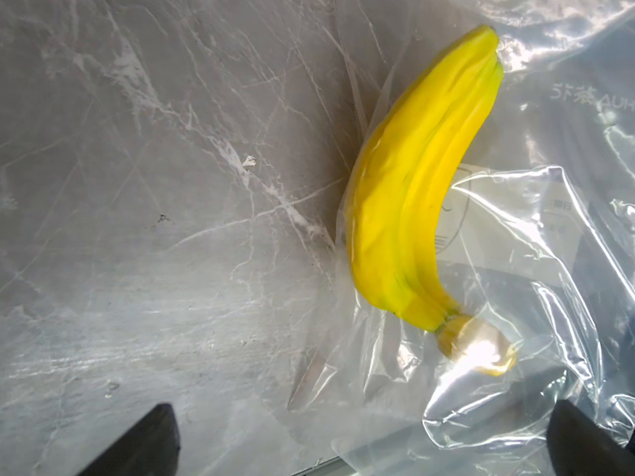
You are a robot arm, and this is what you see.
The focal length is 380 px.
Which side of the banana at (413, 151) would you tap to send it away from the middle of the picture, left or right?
left

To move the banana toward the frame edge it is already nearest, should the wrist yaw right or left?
left

